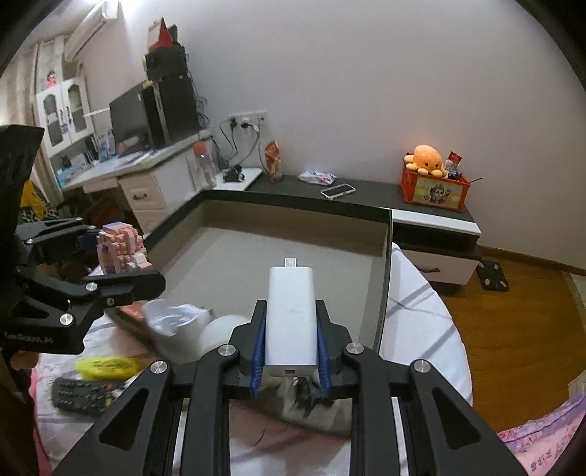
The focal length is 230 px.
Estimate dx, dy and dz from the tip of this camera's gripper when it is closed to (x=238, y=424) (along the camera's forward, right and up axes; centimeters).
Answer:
(0.8, -4.1, -10.1)

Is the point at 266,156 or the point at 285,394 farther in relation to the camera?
the point at 266,156

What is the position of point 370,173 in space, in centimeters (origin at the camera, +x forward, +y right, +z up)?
(112.3, 44.2, 42.0)

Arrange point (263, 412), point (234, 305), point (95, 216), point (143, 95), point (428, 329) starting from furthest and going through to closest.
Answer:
point (95, 216), point (143, 95), point (234, 305), point (428, 329), point (263, 412)

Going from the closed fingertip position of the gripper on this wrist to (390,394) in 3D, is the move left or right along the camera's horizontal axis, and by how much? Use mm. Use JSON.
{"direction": "right", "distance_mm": 29}

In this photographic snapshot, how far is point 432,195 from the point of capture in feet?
2.873

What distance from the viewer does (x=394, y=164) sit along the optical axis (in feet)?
3.417

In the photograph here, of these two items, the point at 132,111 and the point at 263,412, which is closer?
the point at 263,412

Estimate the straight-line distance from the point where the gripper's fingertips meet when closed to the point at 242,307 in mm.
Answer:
111

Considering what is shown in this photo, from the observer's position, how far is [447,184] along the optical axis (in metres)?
0.813

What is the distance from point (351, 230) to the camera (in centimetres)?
27.0

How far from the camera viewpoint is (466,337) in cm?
78.0

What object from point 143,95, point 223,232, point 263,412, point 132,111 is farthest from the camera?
point 132,111

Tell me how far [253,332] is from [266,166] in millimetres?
1187

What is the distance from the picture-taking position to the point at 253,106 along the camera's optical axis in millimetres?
1033

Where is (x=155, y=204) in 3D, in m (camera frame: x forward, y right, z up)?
(0.953, -0.651, 0.226)

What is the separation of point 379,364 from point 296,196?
0.791 feet

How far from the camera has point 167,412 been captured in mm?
49

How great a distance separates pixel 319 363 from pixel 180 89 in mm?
1331

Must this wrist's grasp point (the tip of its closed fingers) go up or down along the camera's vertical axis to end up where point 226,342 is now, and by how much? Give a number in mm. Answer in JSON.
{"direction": "down", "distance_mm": 19}

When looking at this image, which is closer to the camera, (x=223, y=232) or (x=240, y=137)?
(x=223, y=232)

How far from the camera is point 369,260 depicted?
260 mm

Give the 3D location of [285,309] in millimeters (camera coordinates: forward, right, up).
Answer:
(95, -1, -25)

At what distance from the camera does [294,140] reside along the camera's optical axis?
3.665 ft

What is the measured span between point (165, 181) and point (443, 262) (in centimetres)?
136.9

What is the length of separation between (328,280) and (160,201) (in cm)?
98.3

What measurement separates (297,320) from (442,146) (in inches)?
49.45
